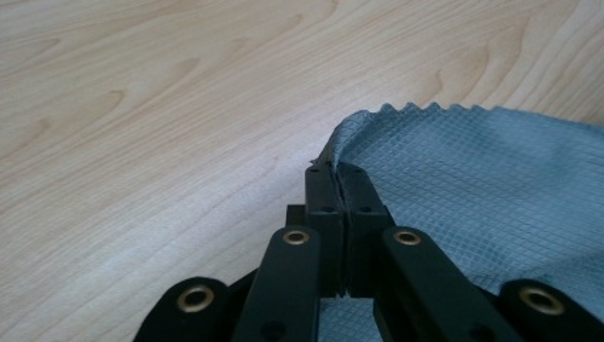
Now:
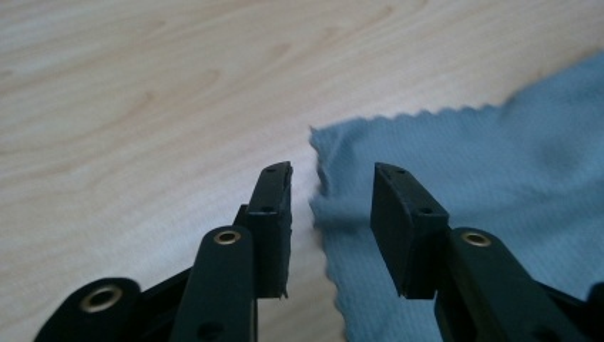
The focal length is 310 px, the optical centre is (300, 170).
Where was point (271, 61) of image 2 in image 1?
[179, 77]
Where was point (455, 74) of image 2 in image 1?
[362, 80]
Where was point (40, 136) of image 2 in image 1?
out of view
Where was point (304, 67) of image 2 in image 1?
[214, 82]
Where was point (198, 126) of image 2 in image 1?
[102, 152]
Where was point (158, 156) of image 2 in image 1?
[58, 189]
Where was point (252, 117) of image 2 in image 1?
[161, 138]
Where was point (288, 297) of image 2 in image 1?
hidden
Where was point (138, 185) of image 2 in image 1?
[35, 224]
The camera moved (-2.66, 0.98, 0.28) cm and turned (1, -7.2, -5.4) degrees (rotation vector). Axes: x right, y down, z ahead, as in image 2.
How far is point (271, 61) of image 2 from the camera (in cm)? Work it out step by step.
In image 1: (179, 77)
Lens distortion: small
Corrected for the turn = (179, 77) rotated by (-1, 7.2, 5.4) degrees = (231, 78)
Parallax in x = 231 − 271 = -40 px
Pixels from centre = 231 − 300 = -69 px
Depth = (focal length × move right − pixels from centre × move ahead) / parallax = (310 × (-2.66) − (-69) × 0.28) / (-40) = (-824.6 − (-19.32)) / (-40) = -805.28 / (-40) = 20.1 cm
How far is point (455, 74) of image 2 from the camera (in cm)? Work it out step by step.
In image 1: (362, 80)
Lens distortion: small
Corrected for the turn = (362, 80) rotated by (-1, 7.2, 5.4) degrees = (412, 91)
Parallax in x = 412 − 455 = -43 px
Pixels from centre = 412 − 300 = 112 px
Depth = (focal length × move right − pixels from centre × move ahead) / parallax = (310 × (-2.66) − 112 × 0.28) / (-43) = (-824.6 − 31.36) / (-43) = -855.96 / (-43) = 19.9 cm
